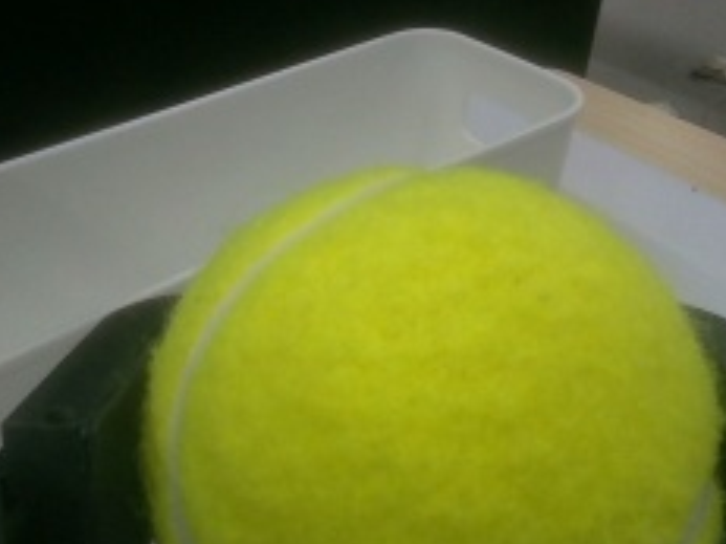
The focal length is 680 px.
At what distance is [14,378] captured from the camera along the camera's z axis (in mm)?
161

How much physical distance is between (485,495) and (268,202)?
0.777 feet

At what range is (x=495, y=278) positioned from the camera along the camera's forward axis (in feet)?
0.236

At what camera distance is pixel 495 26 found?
141.6 cm

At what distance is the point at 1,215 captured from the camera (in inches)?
9.00

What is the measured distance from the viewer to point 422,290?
7.2 centimetres

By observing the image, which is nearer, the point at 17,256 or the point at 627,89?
the point at 17,256

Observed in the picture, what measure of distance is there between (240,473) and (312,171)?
0.787ft

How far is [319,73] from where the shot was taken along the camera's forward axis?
0.280 meters

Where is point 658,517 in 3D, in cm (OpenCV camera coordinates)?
(3.0, 2.5, 7.0)

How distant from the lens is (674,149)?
447mm

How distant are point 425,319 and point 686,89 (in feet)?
6.937

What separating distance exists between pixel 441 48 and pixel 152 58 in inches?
33.90

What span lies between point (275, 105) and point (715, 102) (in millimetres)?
1903

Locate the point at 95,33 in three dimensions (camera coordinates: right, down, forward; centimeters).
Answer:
(-38.4, -34.3, 97.8)

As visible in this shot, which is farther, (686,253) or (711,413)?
(686,253)

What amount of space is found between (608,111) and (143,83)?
2.589ft

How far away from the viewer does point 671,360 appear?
0.247 feet

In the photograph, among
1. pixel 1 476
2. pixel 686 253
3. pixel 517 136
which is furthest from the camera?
pixel 686 253

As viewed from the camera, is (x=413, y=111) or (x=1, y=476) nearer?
(x=1, y=476)

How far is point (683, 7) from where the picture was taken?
238.9 cm

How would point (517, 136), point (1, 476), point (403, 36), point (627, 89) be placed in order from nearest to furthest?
point (1, 476) < point (517, 136) < point (403, 36) < point (627, 89)

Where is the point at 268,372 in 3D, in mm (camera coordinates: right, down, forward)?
(-10, 10, 70)
